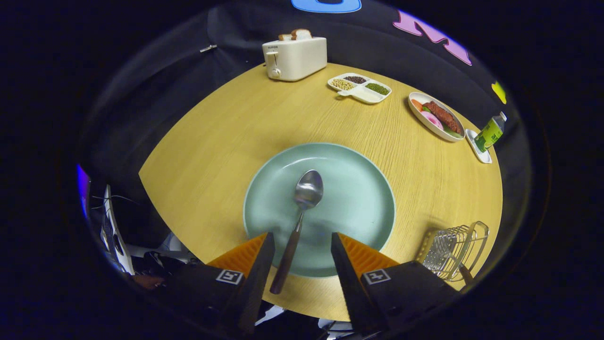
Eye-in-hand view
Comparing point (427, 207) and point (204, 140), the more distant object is point (204, 140).
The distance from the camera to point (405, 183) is 222 millimeters.
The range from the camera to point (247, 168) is 251 millimeters.
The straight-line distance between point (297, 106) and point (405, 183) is 296 millimeters.
